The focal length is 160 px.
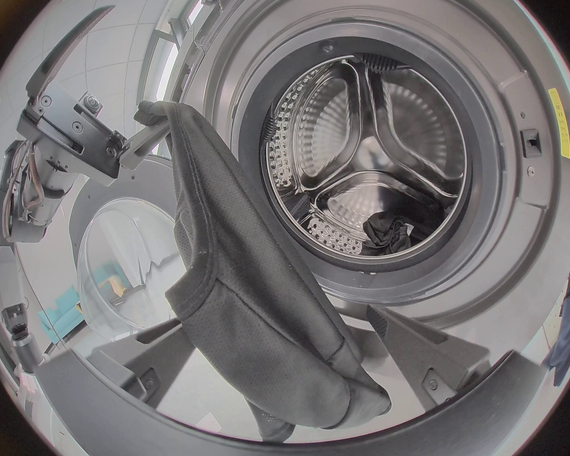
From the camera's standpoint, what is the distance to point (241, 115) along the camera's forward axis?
0.174m

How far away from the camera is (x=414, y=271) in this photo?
6.32 inches

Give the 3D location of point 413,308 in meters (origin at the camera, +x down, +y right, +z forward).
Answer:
(0.099, 0.156, 0.151)

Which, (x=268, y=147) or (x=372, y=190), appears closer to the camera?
(x=268, y=147)

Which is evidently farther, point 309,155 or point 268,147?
point 309,155

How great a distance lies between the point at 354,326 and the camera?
0.757ft

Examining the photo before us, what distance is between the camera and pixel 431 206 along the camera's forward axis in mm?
309

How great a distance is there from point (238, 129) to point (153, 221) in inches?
8.20

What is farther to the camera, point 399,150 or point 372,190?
point 372,190

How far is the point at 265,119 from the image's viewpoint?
0.688 feet

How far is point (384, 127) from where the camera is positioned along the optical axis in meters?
0.288

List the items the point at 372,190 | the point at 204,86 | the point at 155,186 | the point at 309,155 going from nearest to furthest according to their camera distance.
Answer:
the point at 204,86, the point at 155,186, the point at 372,190, the point at 309,155

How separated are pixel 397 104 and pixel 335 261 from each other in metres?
0.376

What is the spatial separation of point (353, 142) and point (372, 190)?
135 millimetres

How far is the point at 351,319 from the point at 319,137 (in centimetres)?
44.4

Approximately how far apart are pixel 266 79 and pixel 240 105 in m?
0.046

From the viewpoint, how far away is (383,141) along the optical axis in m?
0.302

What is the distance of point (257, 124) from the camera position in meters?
0.205

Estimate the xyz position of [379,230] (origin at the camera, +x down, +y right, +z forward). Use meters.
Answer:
(0.006, 0.189, 0.294)

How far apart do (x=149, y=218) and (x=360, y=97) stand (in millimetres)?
508

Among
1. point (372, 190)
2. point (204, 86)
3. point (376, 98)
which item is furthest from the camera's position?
point (372, 190)

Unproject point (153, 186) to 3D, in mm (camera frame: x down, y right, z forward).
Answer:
(-71, -227, 225)

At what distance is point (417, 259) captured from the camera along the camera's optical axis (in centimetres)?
17.5
